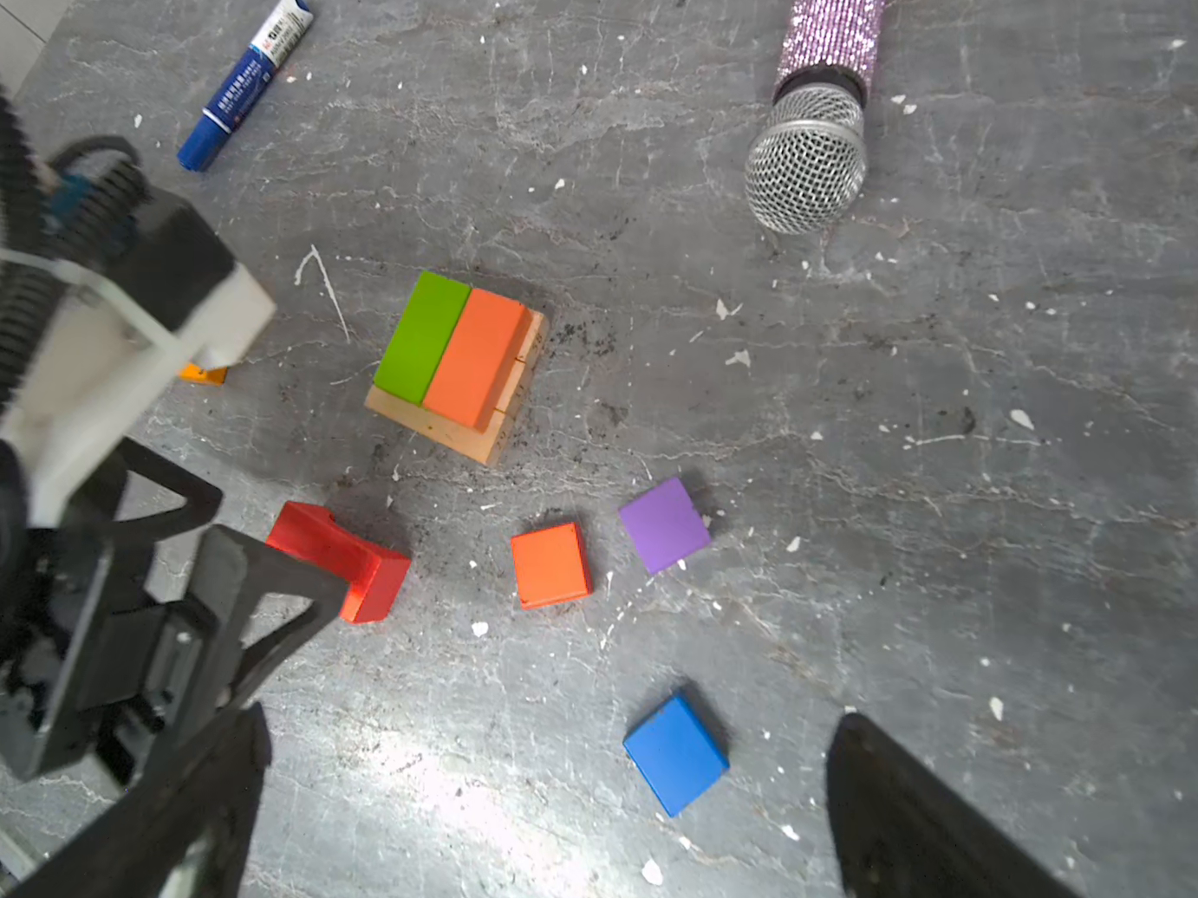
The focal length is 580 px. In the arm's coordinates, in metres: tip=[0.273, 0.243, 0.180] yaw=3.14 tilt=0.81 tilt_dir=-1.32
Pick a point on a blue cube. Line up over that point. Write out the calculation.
Blue cube: pixel (681, 763)
Going straight down, the gripper lands at: (638, 651)
Offset right in the image ≈ 0.015 m
Offset up in the image ≈ -0.036 m
Image right, in the arm's axes = (cos(yaw), sin(yaw)) = (cos(3.14), sin(3.14)) = (-1.000, 0.002)
Image up, in the arm's axes = (-sin(yaw), cos(yaw)) = (-0.002, -1.000)
Move = offset right × image right + offset up × image up = 0.015 × (-1.000, 0.002) + (-0.036) × (-0.002, -1.000) = (-0.015, 0.036) m
Goal = tip + move = (0.273, 0.243) + (-0.015, 0.036) = (0.258, 0.279) m
Distance to move = √((-0.015)² + 0.036²) = 0.039 m
Lined up before the move (within 0.02 m)? 0.039 ≥ 0.02, so no
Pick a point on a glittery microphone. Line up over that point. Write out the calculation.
Glittery microphone: pixel (809, 149)
Going straight down, the gripper lands at: (638, 651)
Offset right in the image ≈ 0.085 m
Offset up in the image ≈ 0.183 m
Image right, in the arm's axes = (cos(yaw), sin(yaw)) = (cos(3.14), sin(3.14)) = (-1.000, 0.002)
Image up, in the arm's axes = (-sin(yaw), cos(yaw)) = (-0.002, -1.000)
Move = offset right × image right + offset up × image up = 0.085 × (-1.000, 0.002) + 0.183 × (-0.002, -1.000) = (-0.085, -0.183) m
Goal = tip + move = (0.273, 0.243) + (-0.085, -0.183) = (0.188, 0.060) m
Distance to move = √((-0.085)² + (-0.183)²) = 0.202 m
Lined up before the move (within 0.02 m)? 0.202 ≥ 0.02, so no
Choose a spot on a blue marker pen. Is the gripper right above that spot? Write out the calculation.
Blue marker pen: pixel (283, 29)
Going straight down, the gripper lands at: (638, 651)
Offset right in the image ≈ -0.212 m
Offset up in the image ≈ 0.361 m
Image right, in the arm's axes = (cos(yaw), sin(yaw)) = (cos(3.14), sin(3.14)) = (-1.000, 0.002)
Image up, in the arm's axes = (-sin(yaw), cos(yaw)) = (-0.002, -1.000)
Move = offset right × image right + offset up × image up = -0.212 × (-1.000, 0.002) + 0.361 × (-0.002, -1.000) = (0.211, -0.361) m
Goal = tip + move = (0.273, 0.243) + (0.211, -0.361) = (0.484, -0.118) m
Distance to move = √(0.211² + (-0.361)²) = 0.418 m
Lined up (within 0.02 m)? 0.418 ≥ 0.02, so no
